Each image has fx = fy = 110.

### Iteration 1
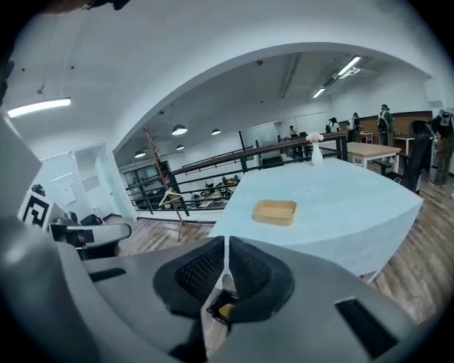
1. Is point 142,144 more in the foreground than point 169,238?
No.
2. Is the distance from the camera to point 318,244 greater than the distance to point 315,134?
No.
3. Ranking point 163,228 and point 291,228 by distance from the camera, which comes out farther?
Point 163,228.

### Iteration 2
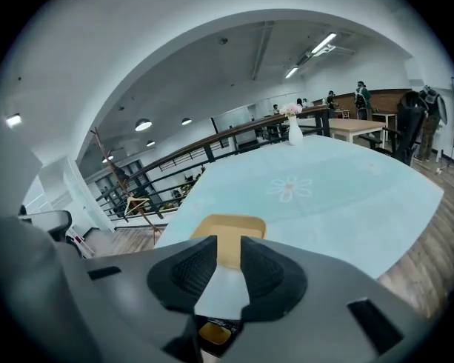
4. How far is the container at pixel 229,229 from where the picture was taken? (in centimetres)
27.1 cm.

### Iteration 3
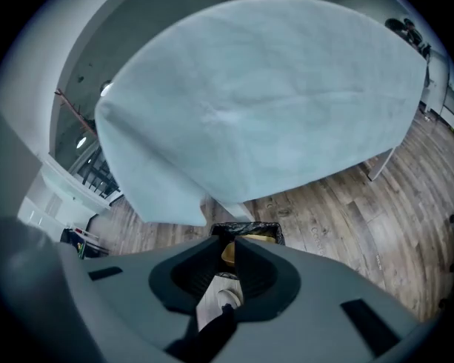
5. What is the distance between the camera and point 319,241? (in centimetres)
44.2 cm.
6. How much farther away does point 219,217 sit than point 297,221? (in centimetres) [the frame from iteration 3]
21.7 cm.
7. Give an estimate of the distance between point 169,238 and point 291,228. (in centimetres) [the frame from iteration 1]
189.2 cm.

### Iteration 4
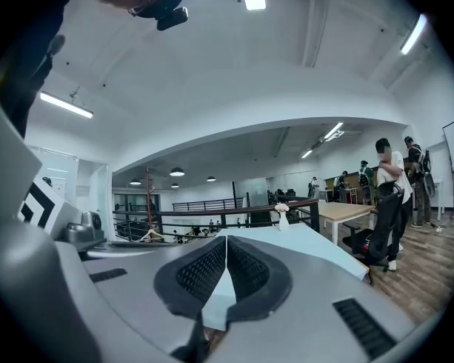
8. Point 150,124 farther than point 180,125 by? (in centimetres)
28.6 cm.
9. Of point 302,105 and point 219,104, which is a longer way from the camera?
Point 219,104.
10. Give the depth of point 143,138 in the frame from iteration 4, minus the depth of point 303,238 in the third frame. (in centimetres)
169.2 cm.
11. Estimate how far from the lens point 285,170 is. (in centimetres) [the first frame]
95.6 cm.
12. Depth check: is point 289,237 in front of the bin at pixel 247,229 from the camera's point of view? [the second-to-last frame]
No.
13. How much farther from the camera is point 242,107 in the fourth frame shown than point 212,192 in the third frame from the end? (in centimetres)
108.9 cm.
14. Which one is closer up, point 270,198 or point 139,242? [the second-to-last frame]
Point 270,198.
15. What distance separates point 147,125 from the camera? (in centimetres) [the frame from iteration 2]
272.1 cm.
